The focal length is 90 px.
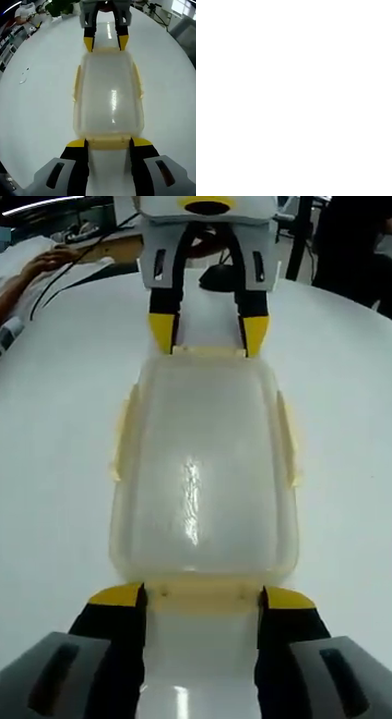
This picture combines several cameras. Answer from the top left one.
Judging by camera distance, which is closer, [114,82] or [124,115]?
[124,115]

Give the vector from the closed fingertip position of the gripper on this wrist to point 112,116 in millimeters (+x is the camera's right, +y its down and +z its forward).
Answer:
(9, -22, 10)

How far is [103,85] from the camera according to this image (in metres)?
0.154

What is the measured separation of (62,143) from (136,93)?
0.516ft

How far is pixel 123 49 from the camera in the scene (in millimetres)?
168

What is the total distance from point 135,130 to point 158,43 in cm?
27.6

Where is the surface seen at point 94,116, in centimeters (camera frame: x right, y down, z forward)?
(-0.7, 3.0, 13.8)

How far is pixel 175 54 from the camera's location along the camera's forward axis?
0.535 feet

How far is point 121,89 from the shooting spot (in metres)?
0.147

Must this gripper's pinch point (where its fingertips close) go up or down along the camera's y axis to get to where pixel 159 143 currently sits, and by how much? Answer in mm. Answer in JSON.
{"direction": "down", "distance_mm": 26}

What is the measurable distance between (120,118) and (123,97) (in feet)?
0.115

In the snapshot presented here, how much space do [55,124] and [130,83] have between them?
159mm

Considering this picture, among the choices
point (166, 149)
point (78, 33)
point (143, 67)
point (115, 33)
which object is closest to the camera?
point (166, 149)

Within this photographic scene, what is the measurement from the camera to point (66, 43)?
0.232 meters

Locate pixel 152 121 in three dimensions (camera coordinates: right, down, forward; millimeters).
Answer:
(89, 40, 120)

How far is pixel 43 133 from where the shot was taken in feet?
0.461

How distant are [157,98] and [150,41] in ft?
0.640

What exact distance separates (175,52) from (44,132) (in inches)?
16.67

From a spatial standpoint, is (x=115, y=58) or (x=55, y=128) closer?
(x=55, y=128)

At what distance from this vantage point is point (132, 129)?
121 millimetres

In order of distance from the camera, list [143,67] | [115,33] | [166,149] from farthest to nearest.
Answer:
[115,33] → [143,67] → [166,149]

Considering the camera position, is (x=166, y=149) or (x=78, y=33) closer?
(x=166, y=149)

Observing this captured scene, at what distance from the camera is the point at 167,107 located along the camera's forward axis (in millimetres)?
122

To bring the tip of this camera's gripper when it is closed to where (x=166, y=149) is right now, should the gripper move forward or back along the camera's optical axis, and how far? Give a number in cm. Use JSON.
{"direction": "back", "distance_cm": 2.7}

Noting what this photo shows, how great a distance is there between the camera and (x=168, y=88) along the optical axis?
5.26 inches

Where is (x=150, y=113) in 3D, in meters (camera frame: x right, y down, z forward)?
(0.088, 0.026, 0.125)

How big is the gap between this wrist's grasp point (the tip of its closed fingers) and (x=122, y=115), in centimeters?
3.5
